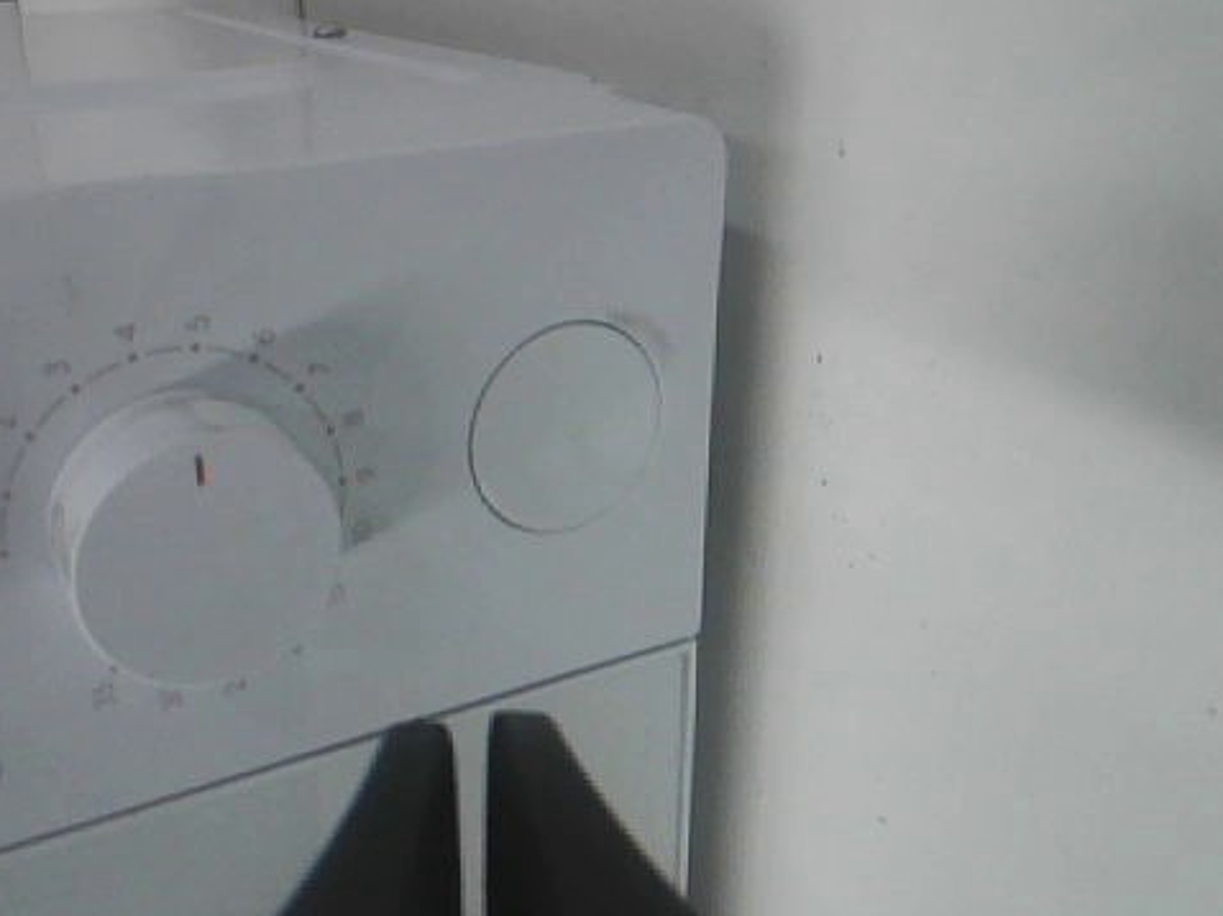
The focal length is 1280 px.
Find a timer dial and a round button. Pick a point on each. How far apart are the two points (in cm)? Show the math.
Timer dial: at (198, 541), depth ~ 16.5 cm
Round button: at (569, 420), depth ~ 20.4 cm
Offset in the image plane ~ 5.5 cm
Depth offset = 20.4 - 16.5 = 3.9 cm
Total distance = sqrt(offset in the image plane**2 + depth offset**2) = sqrt(5.5**2 + 3.9**2) = 6.7 cm
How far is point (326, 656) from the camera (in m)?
0.200
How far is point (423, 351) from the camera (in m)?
0.188
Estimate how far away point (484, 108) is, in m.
0.214
